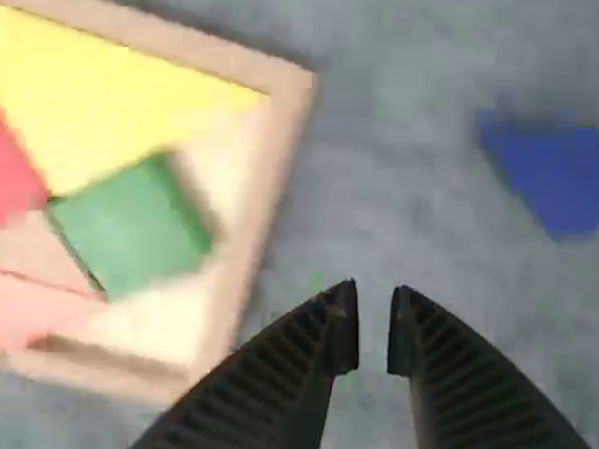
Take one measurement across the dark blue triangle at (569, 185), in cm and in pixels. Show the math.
Real span ≈ 3.6 cm
Endpoints: (561, 236), (580, 127)
Apparent span = √((580 − 561)² + (236 − 127)²) = 111 px
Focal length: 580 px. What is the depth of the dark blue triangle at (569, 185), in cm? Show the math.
Depth = focal length × real span / apparent span = 580 × 3.6 / 111 = 18.8 cm
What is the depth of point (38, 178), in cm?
17.3
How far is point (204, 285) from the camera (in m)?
0.189
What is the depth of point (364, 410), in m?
0.207
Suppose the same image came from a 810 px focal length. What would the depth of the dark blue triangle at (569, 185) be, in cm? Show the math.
Depth = focal length × real span / apparent span = 810 × 3.6 / 111 = 26.3 cm
